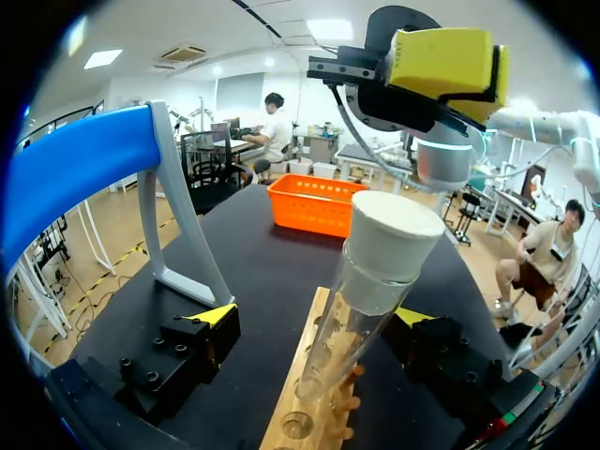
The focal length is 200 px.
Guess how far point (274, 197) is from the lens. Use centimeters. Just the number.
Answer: 41.4
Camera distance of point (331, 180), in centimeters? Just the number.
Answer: 51.5
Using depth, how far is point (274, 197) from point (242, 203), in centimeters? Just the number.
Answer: 17.8
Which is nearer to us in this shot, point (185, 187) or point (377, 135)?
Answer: point (185, 187)
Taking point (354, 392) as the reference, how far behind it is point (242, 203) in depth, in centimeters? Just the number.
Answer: 37.9
